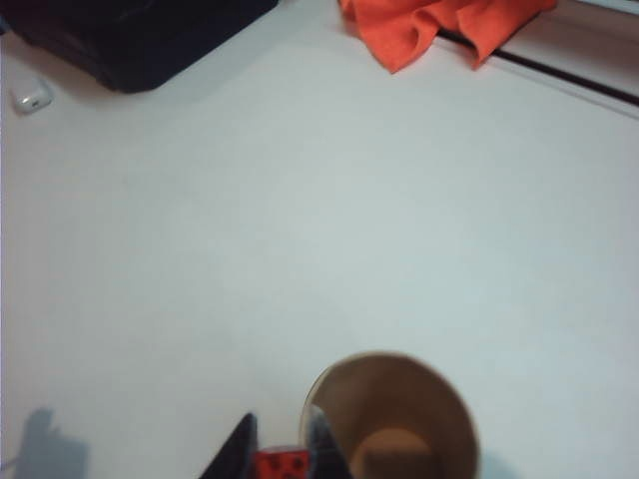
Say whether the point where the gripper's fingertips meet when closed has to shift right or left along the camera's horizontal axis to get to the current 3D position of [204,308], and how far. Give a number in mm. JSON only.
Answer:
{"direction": "left", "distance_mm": 85}

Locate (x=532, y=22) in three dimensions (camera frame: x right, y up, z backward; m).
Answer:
(0.230, 0.239, -0.505)

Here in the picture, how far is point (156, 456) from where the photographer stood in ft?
0.955

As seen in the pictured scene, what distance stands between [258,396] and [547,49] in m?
0.442

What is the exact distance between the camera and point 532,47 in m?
0.479

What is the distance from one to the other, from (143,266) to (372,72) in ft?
1.034

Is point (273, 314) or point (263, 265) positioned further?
point (263, 265)

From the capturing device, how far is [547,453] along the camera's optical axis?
257 millimetres

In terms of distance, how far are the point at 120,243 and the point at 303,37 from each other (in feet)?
1.121

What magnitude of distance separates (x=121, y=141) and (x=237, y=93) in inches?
5.45

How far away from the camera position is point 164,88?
21.84 inches

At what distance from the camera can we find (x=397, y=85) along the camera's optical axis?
1.576 ft

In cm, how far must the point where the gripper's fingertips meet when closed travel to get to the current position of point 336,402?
13.7

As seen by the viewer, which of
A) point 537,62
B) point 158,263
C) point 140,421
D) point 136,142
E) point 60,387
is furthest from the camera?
point 136,142

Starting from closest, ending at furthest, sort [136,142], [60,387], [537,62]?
[60,387], [537,62], [136,142]

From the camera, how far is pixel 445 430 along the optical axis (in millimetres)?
225

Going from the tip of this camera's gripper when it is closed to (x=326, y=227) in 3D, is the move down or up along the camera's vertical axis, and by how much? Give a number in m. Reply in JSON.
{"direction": "up", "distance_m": 0.047}

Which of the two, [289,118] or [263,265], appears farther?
[289,118]

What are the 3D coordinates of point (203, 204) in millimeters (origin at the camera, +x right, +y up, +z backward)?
(-114, 32, -423)

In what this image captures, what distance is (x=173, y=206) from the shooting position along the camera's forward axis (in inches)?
16.84

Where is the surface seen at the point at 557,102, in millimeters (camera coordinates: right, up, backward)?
(216, 126, -424)

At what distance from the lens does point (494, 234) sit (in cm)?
34.9

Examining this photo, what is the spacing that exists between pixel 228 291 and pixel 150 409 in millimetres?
98

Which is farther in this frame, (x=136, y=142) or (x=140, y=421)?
(x=136, y=142)

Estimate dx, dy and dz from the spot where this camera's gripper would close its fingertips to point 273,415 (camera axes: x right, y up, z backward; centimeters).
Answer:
(-2.5, -7.8, -19.9)

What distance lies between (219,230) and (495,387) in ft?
0.825

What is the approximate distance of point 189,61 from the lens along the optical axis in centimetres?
56.6
